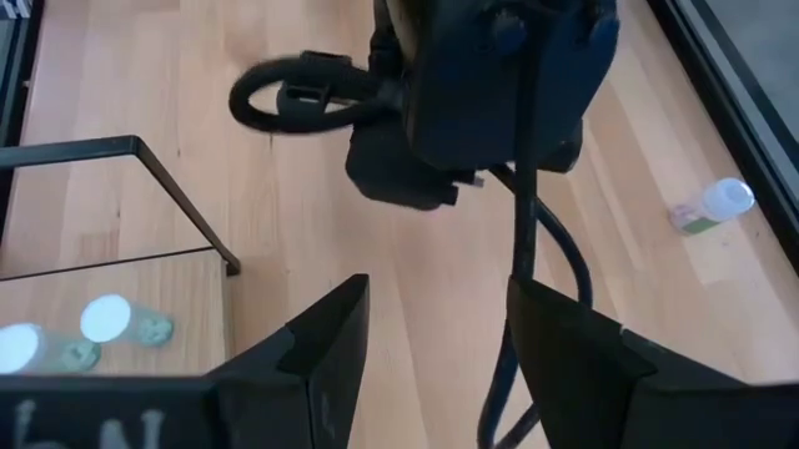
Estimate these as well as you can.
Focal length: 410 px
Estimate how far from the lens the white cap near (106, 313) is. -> 23 cm
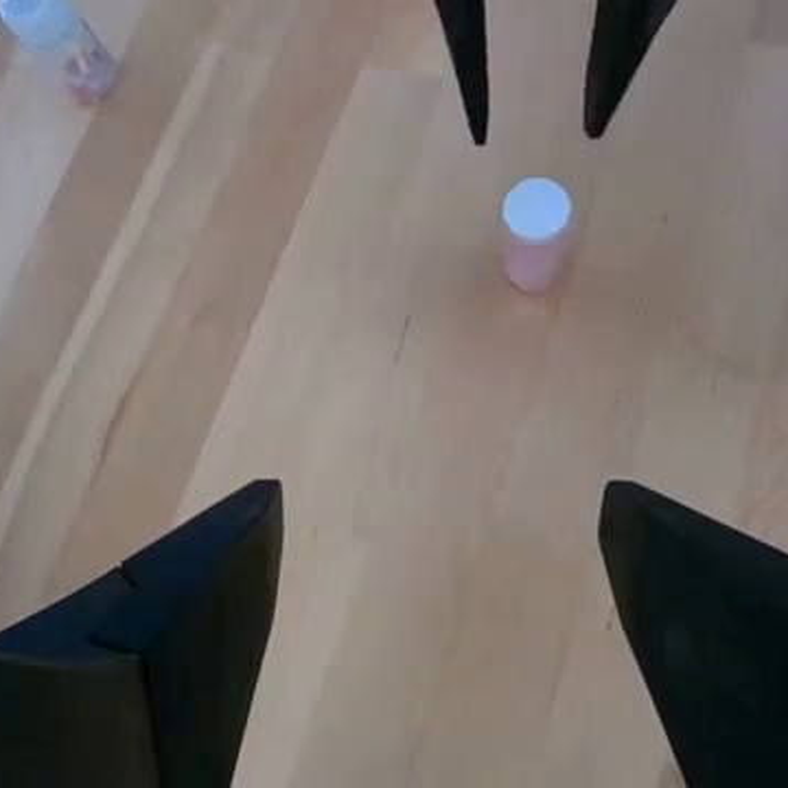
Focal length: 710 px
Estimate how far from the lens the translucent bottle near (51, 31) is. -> 36 cm
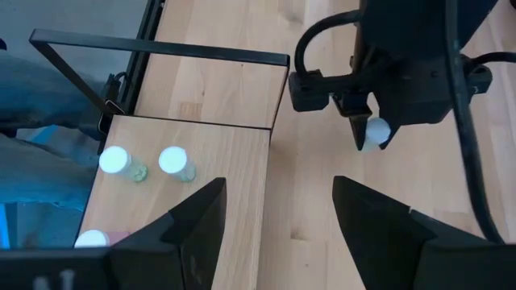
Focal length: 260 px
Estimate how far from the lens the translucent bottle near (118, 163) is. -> 24 cm
